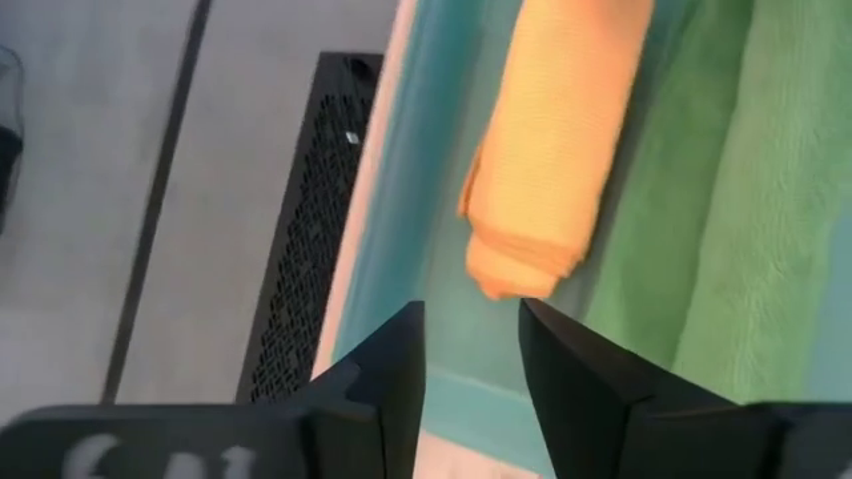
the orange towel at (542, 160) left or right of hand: Right.
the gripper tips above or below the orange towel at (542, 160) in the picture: Below.
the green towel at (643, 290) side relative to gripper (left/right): Right.
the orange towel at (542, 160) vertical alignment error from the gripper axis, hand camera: Up: 3 cm.
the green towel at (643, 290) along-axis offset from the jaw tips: 7 cm.
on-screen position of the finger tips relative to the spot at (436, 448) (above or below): Above.
